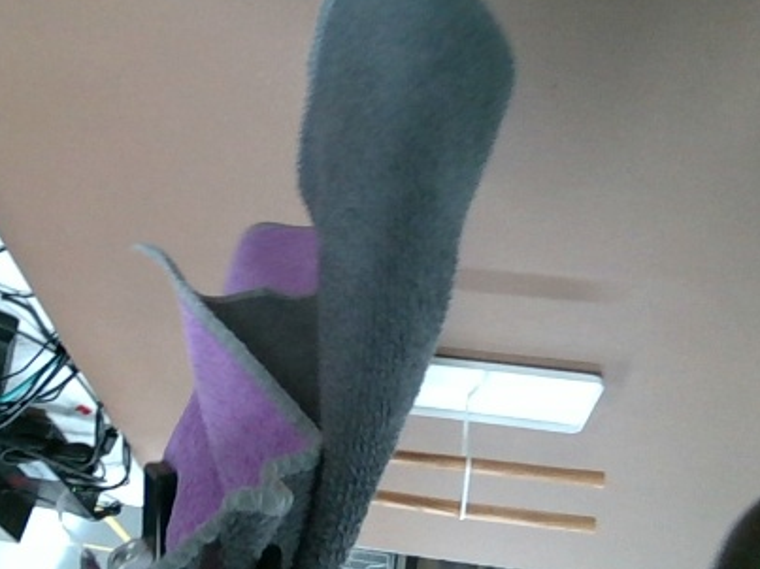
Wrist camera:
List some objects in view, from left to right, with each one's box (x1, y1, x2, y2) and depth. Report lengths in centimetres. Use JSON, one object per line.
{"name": "wooden slat", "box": [373, 490, 598, 533], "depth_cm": 84.8}
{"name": "wooden slat", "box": [394, 450, 605, 488], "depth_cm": 76.4}
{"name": "rectangular ceiling light", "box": [413, 358, 603, 433], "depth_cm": 63.9}

